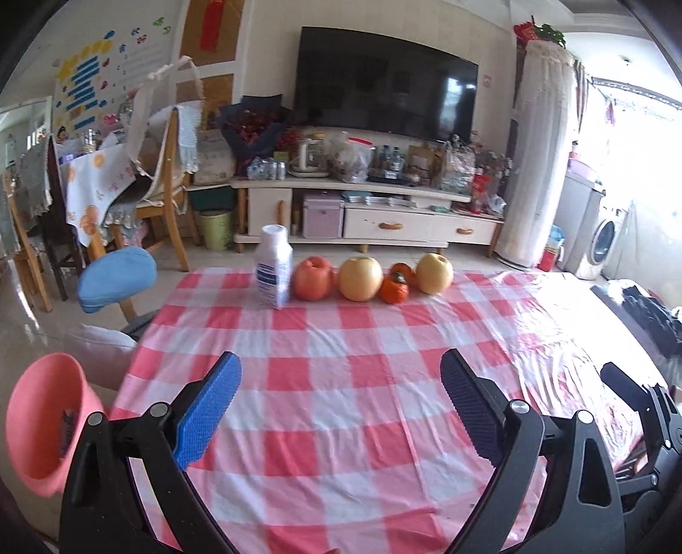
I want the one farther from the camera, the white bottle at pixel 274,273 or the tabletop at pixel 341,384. The white bottle.
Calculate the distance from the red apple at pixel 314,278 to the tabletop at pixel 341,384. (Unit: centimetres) I'd say 18.5 centimetres.
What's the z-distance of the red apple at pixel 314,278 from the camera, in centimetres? The red apple at pixel 314,278 sits about 43.6 centimetres away.
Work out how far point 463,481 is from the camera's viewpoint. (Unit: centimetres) About 20.5 centimetres from the camera.
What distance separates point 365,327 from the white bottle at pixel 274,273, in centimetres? roughly 17.0 centimetres
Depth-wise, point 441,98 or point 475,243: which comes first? Going with point 441,98.
